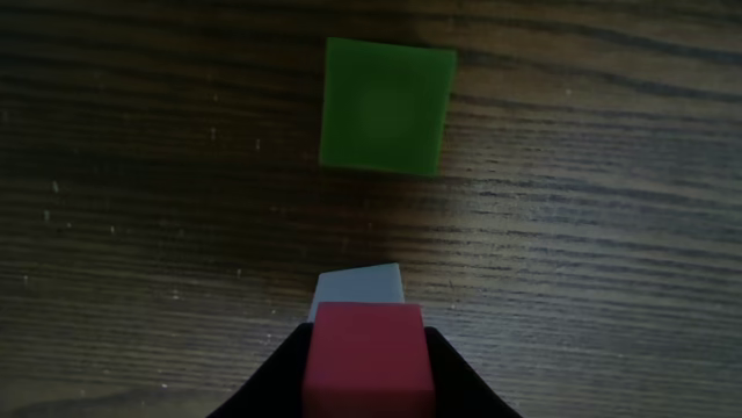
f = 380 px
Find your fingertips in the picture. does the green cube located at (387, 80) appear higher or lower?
In the picture, the green cube located at (387, 80) appears higher than the fingertips.

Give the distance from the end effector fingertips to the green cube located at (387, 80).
I estimate 6.5 cm.

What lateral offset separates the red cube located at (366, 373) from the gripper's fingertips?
Should be 0.2 cm to the right.

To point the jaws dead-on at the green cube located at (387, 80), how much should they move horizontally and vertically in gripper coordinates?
The gripper should go 0.4 cm to the right and 6.5 cm up.

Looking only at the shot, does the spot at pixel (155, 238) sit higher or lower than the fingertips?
The spot at pixel (155, 238) is higher in the shot.

